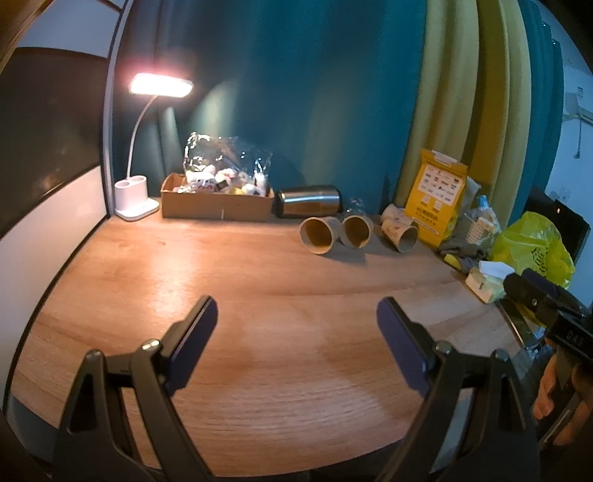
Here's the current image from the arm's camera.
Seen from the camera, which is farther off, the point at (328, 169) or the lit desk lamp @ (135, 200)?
point at (328, 169)

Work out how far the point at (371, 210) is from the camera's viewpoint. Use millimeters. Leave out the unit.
722

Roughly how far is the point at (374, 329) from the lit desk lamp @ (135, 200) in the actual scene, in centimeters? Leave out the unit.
55.5

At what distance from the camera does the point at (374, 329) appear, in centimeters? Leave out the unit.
30.4

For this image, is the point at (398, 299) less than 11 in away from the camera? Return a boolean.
false

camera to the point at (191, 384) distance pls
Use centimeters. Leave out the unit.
18.5

